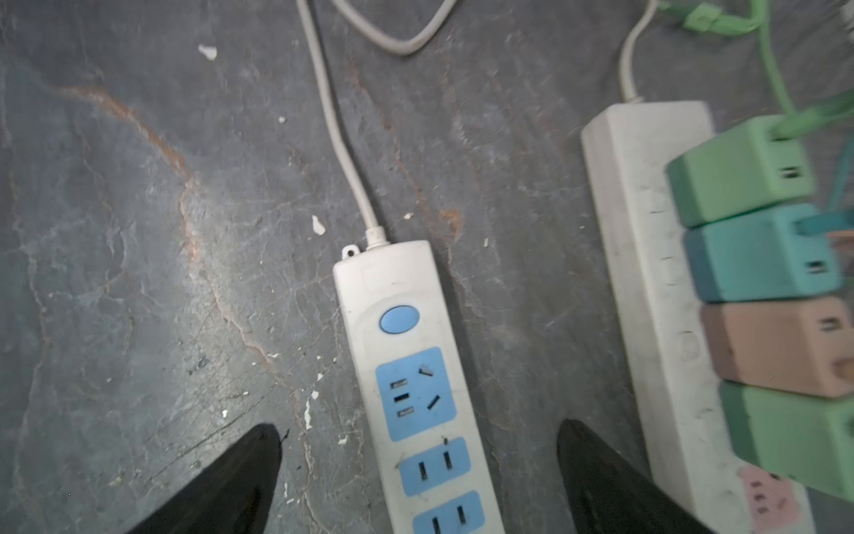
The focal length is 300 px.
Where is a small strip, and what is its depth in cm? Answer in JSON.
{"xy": [392, 286], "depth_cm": 15.0}
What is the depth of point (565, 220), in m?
0.204
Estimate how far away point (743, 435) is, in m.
0.162
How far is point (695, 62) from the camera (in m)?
0.245
